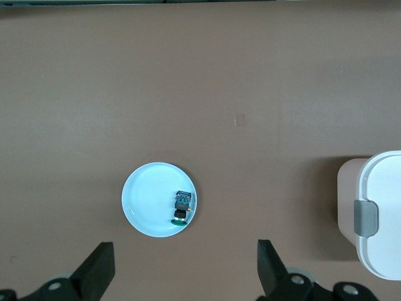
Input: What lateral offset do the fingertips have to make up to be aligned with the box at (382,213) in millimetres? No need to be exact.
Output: Right by 328 millimetres
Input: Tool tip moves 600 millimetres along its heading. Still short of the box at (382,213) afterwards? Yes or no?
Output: No
